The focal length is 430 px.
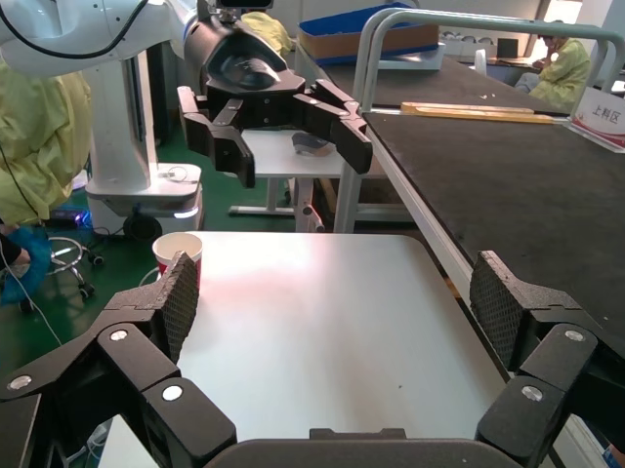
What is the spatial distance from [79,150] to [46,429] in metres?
1.595

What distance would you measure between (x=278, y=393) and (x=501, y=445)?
1.820ft

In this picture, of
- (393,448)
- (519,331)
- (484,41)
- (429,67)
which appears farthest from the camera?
(484,41)

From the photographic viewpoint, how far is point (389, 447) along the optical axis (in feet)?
0.213

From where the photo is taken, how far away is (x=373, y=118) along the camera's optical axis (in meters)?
1.019

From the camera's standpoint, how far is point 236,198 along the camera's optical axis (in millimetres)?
2569

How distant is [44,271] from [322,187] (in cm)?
111.8

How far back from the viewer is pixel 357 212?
1.236 meters

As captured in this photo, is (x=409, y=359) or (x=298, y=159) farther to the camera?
(x=298, y=159)

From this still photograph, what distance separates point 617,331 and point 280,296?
1.609 ft

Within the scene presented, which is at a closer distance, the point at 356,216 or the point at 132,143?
the point at 356,216

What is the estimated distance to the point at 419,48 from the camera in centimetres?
160.0

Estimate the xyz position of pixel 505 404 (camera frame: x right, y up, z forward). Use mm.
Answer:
(35, -31, 78)

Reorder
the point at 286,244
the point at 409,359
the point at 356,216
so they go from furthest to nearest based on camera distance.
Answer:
the point at 356,216
the point at 286,244
the point at 409,359

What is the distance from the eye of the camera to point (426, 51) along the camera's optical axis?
5.323ft

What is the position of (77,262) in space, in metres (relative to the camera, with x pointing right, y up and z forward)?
(-1.033, -0.127, 1.844)

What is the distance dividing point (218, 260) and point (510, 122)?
78.8cm

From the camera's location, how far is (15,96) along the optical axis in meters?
1.233

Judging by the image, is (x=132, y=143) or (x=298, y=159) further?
(x=132, y=143)

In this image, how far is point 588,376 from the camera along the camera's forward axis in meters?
0.097

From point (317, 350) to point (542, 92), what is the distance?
3.947 m

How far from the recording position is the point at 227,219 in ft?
7.762

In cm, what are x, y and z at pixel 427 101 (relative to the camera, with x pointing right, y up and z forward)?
(32.4, 37.5, 121.3)
